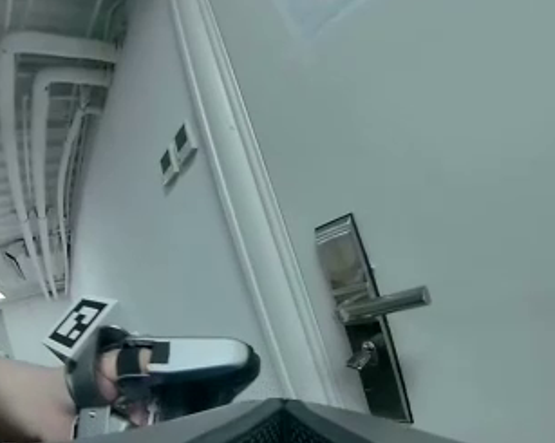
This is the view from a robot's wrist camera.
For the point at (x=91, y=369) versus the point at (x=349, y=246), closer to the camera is the point at (x=91, y=369).
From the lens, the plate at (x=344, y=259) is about 0.388 m away.
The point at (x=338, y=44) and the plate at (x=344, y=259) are 0.321 m apart.
